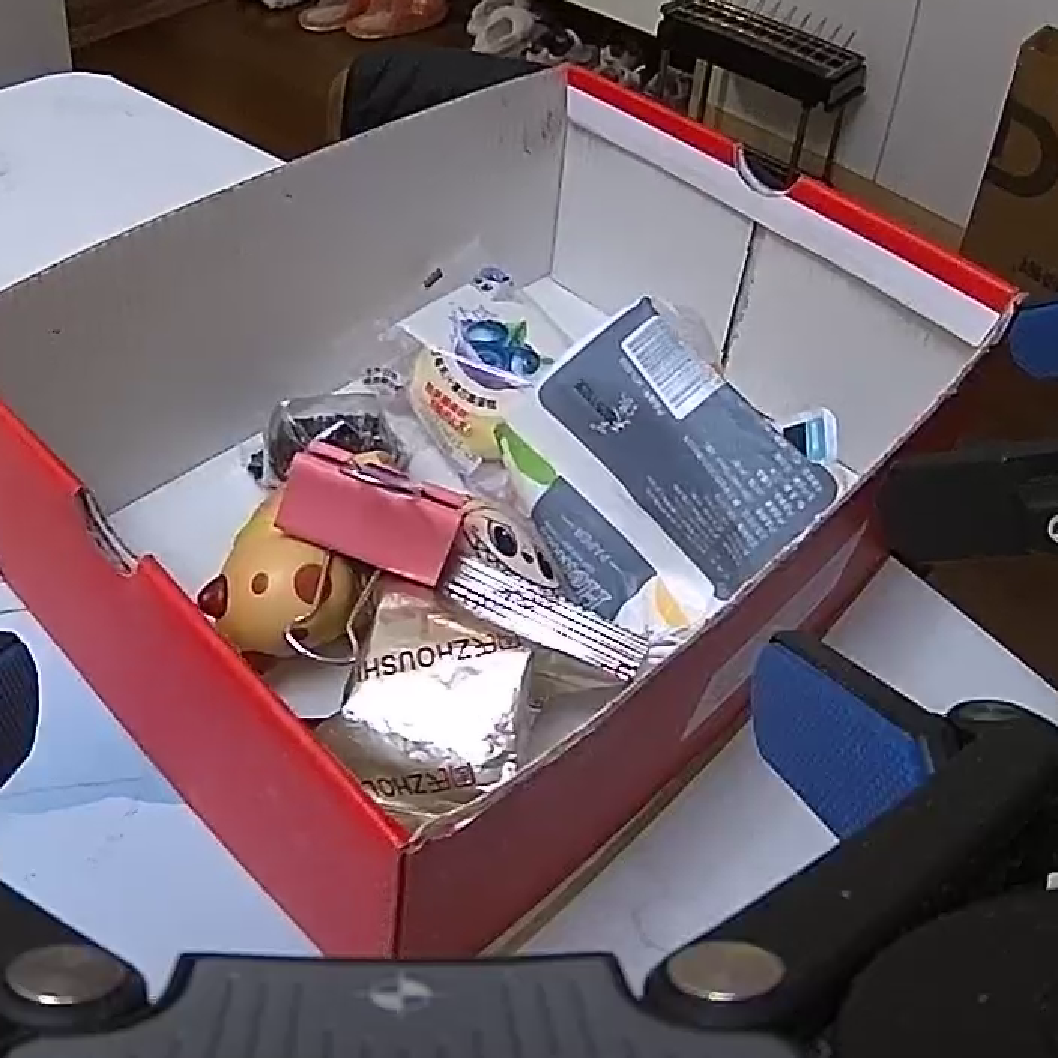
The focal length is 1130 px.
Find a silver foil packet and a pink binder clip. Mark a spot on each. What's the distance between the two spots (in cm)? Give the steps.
Silver foil packet: pixel (448, 704), depth ≈ 28.6 cm
Pink binder clip: pixel (373, 523), depth ≈ 31.5 cm
Difference in the image plane ≈ 4.8 cm
Depth difference = 31.5 - 28.6 = 2.9 cm
Straight-line distance = √(difference in the image plane² + depth difference²) = √(4.8² + 2.9²) = 5.6 cm
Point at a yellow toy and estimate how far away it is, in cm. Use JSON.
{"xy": [278, 591], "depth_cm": 31.4}
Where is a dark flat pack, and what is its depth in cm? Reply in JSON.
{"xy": [689, 448], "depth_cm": 31.7}
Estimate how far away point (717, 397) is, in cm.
31.5
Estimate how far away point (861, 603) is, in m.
0.367
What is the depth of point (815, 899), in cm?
6.5
